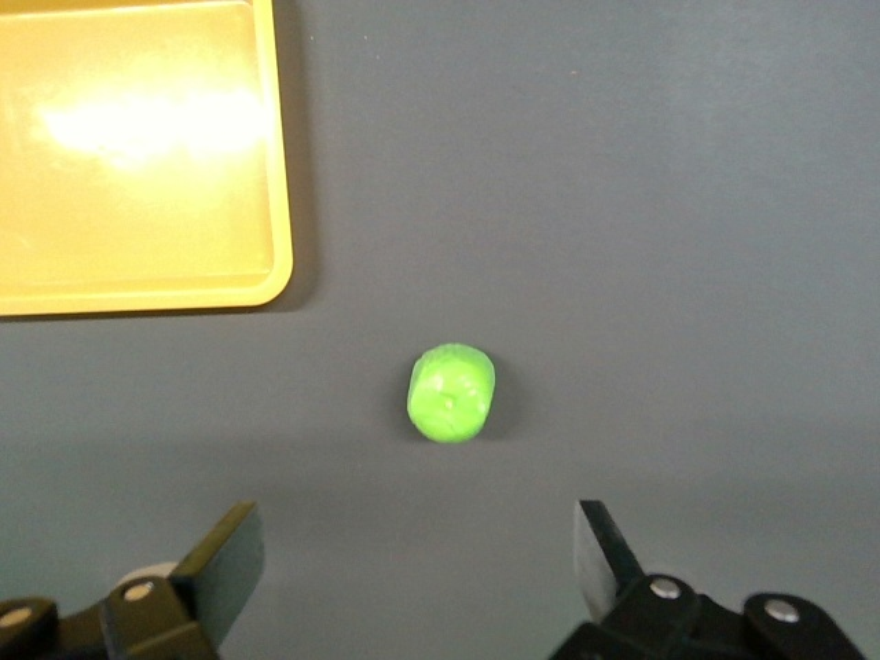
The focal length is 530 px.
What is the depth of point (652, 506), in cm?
46.1
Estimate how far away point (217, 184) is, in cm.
43.6
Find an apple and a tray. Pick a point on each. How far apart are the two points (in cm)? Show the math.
Apple: at (451, 395), depth ≈ 38.3 cm
Tray: at (281, 261), depth ≈ 41.8 cm
Gap in the image plane ≈ 16.7 cm
Depth gap = 41.8 - 38.3 = 3.5 cm
Straight-line distance = √(gap in the image plane² + depth gap²) = √(16.7² + 3.5²) = 17.1 cm
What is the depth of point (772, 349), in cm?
43.6
